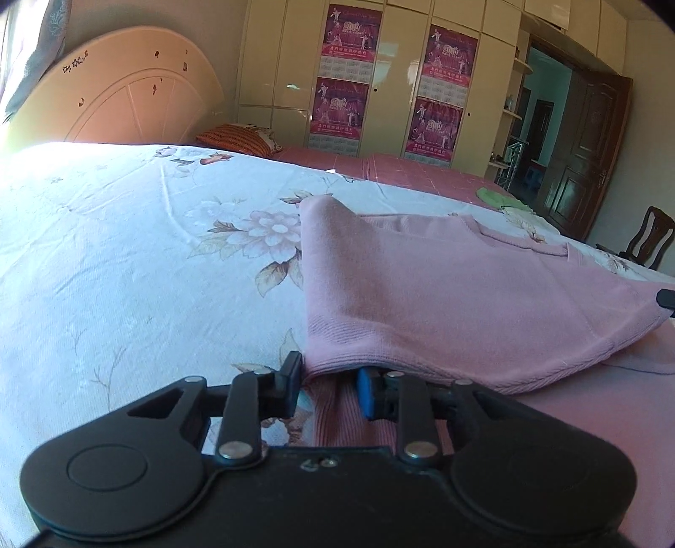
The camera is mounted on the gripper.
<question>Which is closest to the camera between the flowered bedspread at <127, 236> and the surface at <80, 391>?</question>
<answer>The surface at <80, 391> is closer.</answer>
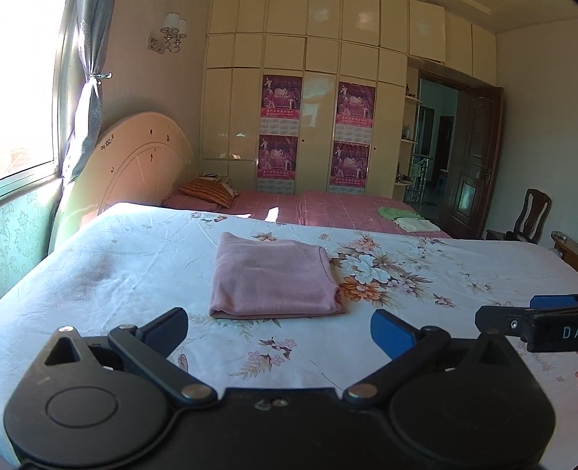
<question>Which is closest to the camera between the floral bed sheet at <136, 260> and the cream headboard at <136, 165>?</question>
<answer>The floral bed sheet is closer.</answer>
